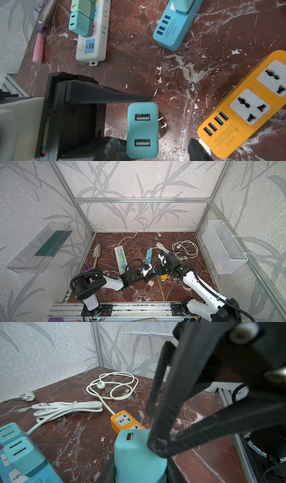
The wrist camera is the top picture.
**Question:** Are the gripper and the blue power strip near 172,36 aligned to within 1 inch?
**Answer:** No

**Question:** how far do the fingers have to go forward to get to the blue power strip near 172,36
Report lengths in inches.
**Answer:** Around 6.8 inches to go.

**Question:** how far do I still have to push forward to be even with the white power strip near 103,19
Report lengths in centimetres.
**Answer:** Roughly 28.2 centimetres.

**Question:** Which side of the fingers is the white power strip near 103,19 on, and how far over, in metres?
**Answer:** It comes to 0.127 metres left.

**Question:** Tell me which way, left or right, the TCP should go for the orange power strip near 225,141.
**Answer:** Right, that's it.

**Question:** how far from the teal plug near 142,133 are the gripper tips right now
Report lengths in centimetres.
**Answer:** I'd put it at 1.0 centimetres.

